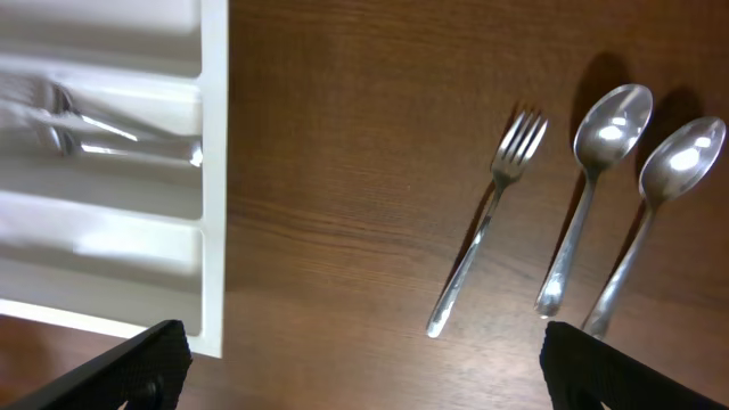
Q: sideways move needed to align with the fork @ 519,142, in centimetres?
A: right 12 centimetres
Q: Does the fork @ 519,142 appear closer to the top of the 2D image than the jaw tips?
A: yes
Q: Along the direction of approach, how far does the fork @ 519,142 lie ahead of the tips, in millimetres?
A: 203 millimetres
